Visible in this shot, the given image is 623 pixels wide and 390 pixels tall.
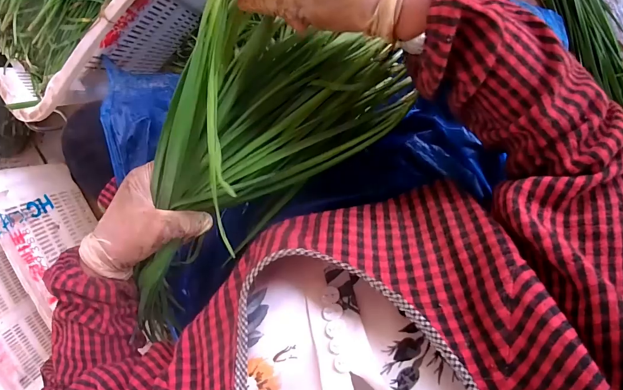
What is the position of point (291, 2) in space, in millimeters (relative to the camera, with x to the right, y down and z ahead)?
(-10, -127, 215)

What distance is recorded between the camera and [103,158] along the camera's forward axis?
38.4 cm

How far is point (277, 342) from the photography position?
20.9 cm

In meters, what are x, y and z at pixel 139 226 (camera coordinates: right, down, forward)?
(-0.141, 0.026, 0.274)

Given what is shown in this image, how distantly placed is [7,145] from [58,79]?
57.5cm

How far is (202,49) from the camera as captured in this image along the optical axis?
0.24 m

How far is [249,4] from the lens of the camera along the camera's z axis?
0.24m

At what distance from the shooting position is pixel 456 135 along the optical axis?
356 mm

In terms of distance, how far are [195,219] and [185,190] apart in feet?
0.10

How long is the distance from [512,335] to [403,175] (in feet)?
0.73

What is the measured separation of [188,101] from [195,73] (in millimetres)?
22

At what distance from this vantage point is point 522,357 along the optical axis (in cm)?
14.8

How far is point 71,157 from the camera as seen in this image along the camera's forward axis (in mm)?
378

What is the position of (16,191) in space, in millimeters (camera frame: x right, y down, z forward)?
(-662, -13, 617)

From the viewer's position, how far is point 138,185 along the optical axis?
0.934ft

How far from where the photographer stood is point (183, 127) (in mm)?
259
